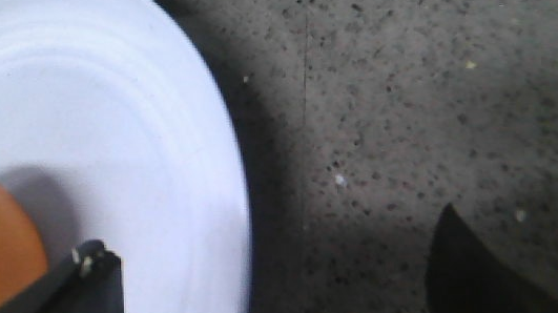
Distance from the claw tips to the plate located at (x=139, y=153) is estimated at 97 mm.
